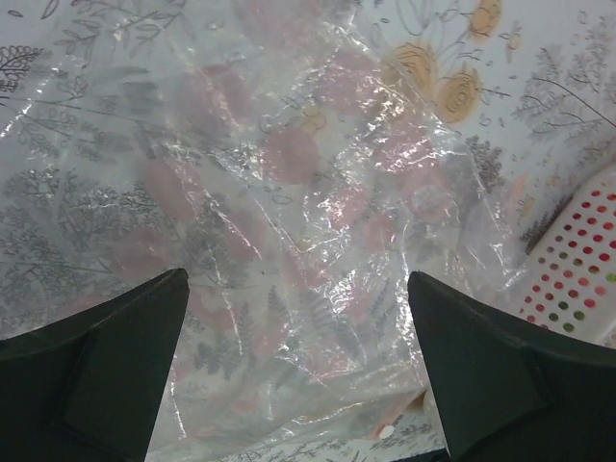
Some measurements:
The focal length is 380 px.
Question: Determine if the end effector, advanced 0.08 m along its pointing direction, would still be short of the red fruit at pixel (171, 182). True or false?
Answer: false

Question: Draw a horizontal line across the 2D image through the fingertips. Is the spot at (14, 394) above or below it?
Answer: below

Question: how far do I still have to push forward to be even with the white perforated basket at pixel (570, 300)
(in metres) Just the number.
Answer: 0.064

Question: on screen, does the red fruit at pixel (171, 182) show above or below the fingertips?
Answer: above

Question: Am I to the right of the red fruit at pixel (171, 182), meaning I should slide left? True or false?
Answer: true

